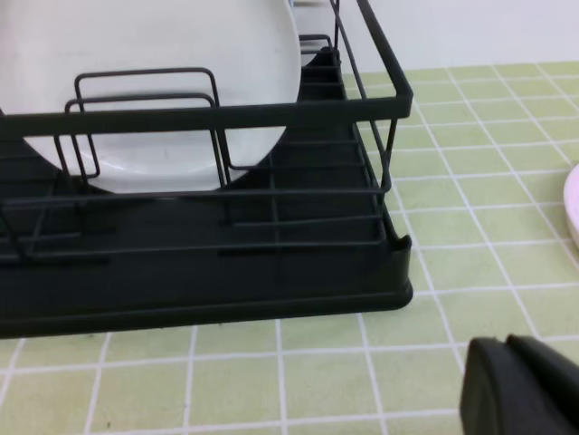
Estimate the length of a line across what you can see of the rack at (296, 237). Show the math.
Actual size ≈ 15.5 cm
Edge pixels: (194, 68), (214, 321)
Size in pixels = sqrt((214 - 194)^2 + (321 - 68)^2) = 254 px
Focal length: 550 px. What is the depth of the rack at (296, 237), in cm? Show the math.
Distance = focal length * actual size / size in pixels = 550 * 15.5 / 254 = 33.6 cm
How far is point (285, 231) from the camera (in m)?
0.370
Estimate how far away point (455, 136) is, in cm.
48.2
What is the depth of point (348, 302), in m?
0.323
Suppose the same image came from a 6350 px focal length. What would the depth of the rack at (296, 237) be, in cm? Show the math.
Distance = focal length * actual size / size in pixels = 6350 * 15.5 / 254 = 387.5 cm
